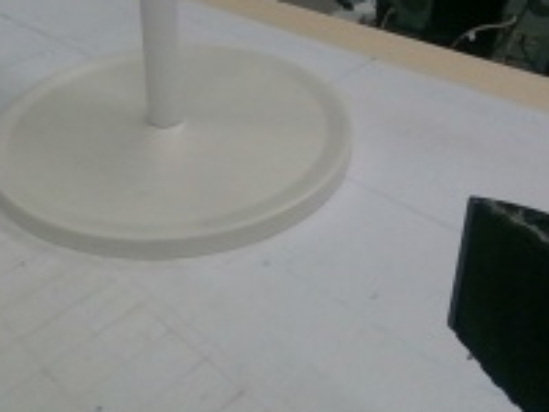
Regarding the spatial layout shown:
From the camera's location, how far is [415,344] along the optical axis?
0.760 ft

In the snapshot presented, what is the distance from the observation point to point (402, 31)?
1.732 m

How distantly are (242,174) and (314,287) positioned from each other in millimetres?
72

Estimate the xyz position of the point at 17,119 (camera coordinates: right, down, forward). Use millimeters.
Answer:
(-154, -53, 339)

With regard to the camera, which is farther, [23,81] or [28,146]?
[23,81]

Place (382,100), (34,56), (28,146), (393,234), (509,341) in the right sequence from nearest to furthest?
1. (509,341)
2. (393,234)
3. (28,146)
4. (382,100)
5. (34,56)

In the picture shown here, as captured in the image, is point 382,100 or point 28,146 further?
point 382,100

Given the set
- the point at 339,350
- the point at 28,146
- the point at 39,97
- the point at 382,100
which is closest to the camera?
the point at 339,350

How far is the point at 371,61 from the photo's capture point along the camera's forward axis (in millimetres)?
429

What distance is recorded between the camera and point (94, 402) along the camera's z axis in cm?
20.3

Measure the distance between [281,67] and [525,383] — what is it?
0.323 m

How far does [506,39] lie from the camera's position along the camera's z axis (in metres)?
1.779

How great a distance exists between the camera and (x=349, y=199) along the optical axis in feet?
1.002

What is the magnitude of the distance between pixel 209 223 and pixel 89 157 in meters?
0.087

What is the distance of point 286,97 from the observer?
0.360 meters

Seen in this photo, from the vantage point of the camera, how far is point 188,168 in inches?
11.80

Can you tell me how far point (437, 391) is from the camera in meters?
0.216

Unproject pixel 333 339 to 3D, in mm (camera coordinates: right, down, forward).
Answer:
(21, 50, 232)

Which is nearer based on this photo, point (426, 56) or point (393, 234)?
point (393, 234)

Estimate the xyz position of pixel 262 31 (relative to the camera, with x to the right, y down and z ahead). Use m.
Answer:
(-0.011, -0.135, 0.471)

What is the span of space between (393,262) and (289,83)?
0.152 m

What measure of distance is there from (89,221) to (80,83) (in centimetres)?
14.8

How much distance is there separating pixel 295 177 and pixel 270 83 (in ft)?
0.334
